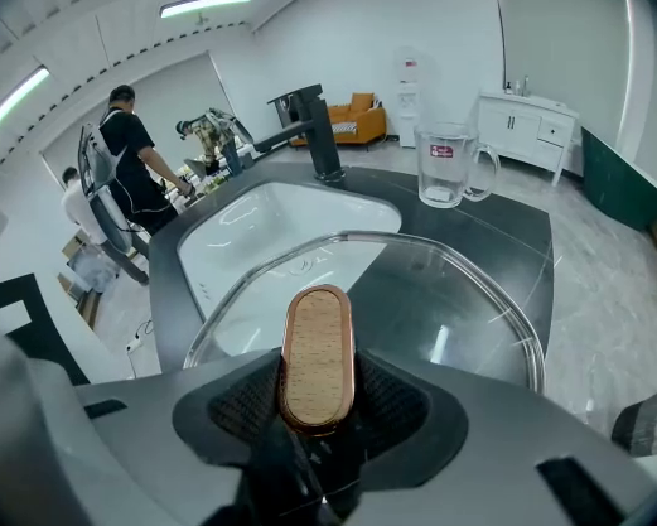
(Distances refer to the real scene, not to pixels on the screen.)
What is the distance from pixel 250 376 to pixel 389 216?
25.5cm

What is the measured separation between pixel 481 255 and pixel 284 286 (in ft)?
0.726

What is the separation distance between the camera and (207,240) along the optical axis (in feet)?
1.307

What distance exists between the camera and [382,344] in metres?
0.148

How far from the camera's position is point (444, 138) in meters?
0.167

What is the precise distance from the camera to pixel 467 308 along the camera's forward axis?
0.147 m

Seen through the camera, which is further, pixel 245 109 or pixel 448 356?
pixel 245 109

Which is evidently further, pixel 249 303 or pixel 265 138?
pixel 265 138

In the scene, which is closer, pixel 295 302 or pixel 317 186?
pixel 295 302

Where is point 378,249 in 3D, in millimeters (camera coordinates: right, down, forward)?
(58, -16, 214)

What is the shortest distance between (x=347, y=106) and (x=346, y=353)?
3686 millimetres

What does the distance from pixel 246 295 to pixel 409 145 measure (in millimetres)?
3019

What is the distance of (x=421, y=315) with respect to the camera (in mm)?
157

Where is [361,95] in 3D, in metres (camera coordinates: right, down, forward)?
(0.545, -2.641, 2.399)

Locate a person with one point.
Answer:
(131,148)

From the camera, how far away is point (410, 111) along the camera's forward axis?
1983 millimetres

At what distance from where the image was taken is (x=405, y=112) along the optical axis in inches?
80.01

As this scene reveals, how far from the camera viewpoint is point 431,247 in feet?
0.616
